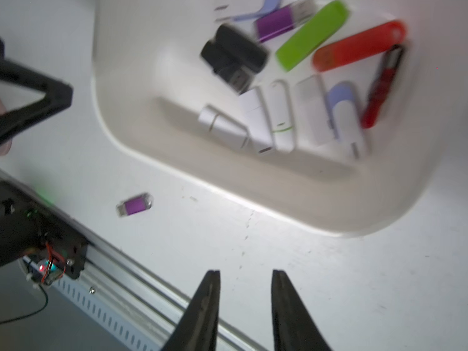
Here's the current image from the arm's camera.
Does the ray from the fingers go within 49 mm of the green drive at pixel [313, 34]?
no

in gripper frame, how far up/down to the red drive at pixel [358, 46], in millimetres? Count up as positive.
90

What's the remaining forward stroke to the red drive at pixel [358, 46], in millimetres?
117

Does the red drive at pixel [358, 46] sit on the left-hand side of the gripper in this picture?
no

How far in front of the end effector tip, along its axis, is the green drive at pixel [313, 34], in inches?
5.1

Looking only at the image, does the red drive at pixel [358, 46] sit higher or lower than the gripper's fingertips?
higher

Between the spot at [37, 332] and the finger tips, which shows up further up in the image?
the finger tips

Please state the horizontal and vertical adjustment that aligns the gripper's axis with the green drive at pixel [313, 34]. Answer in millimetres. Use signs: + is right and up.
[57, 98]

